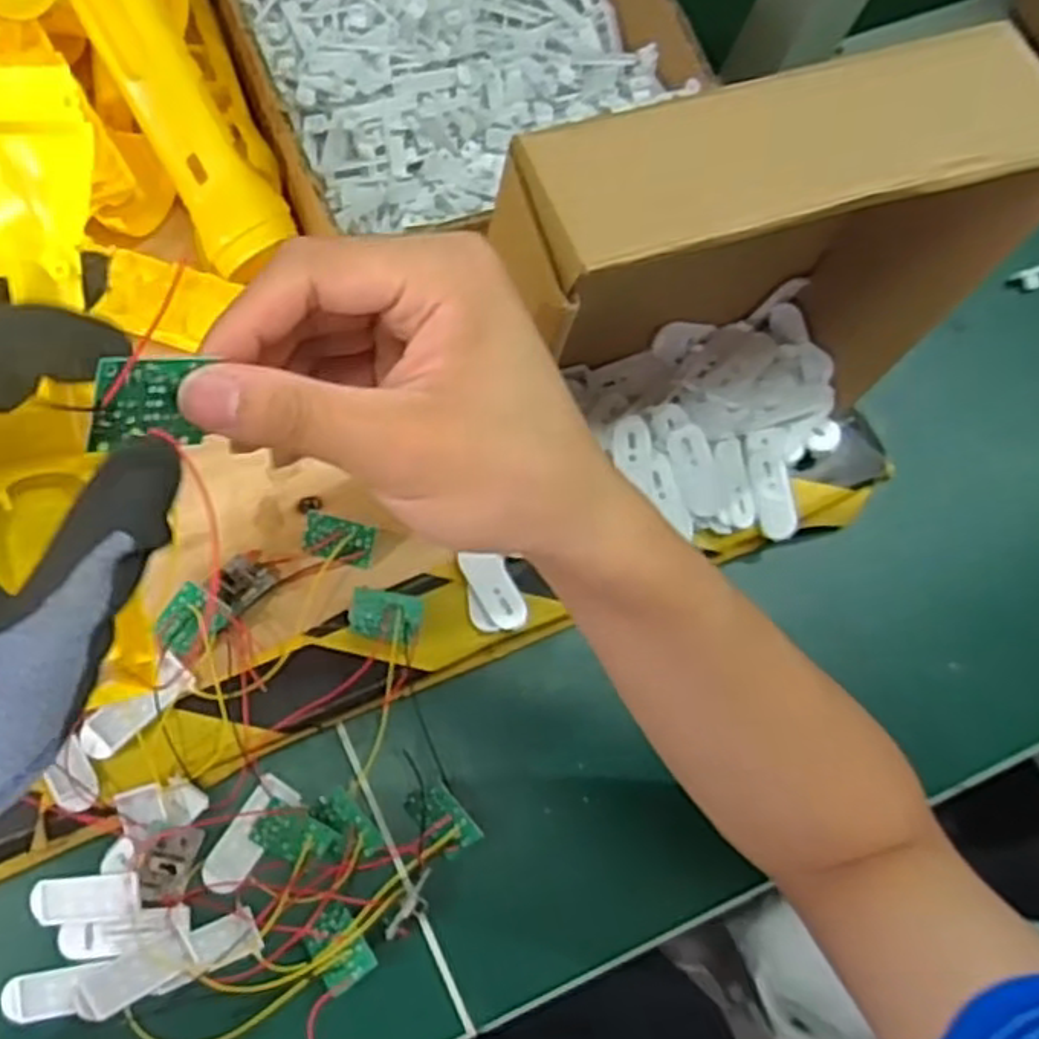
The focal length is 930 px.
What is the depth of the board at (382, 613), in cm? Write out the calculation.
Edges: (348, 610), (423, 624)
Actual size: about 3.7 cm
Size in the image = sqrt((423 - 348)^2 + (624 - 610)^2) = 76 px
Distance from the camera = focal length * actual size / size in the image = 930 * 3.7 / 76 = 45.3 cm
